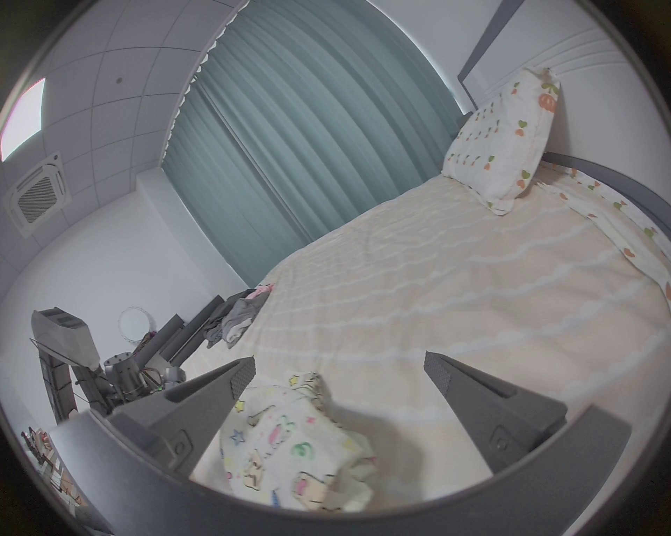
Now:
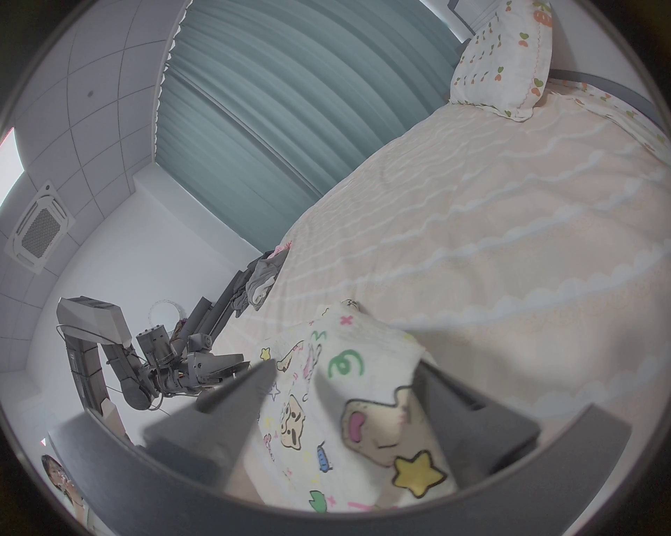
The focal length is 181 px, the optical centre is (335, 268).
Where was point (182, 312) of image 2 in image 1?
[153, 324]
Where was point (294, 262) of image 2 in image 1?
[272, 309]
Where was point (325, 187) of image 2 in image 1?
[316, 233]
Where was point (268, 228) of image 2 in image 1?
[254, 259]
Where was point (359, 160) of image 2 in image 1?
[351, 213]
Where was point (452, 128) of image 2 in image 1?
[436, 207]
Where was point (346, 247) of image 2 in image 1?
[321, 314]
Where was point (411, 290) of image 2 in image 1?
[364, 378]
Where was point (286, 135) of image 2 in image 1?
[287, 176]
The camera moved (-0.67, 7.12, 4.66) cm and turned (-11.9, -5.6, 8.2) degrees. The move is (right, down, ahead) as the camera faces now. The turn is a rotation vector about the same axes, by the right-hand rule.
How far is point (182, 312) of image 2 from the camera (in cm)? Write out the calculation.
In image 1: (153, 324)
Lens distortion: too large to triangulate
Depth by eye ≈ 200.4 cm
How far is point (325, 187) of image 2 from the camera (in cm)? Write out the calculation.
In image 1: (316, 233)
Lens distortion: small
Corrected for the turn = (316, 233) rotated by (11.9, 5.6, -8.2) degrees = (325, 194)
Shift in y = 194 - 187 = 7 px, too small to triangulate
Depth by eye ≈ 165.1 cm
